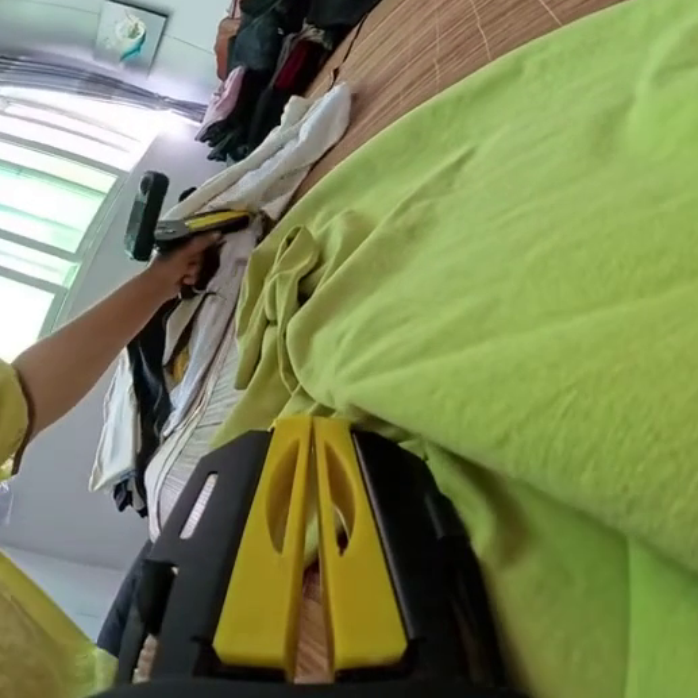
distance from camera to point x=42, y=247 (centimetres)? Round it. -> 183 centimetres
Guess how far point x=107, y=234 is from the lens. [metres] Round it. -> 2.04 metres
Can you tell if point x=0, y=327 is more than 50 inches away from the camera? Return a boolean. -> True
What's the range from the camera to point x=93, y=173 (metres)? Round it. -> 2.13 metres
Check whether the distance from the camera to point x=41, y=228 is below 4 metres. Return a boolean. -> True
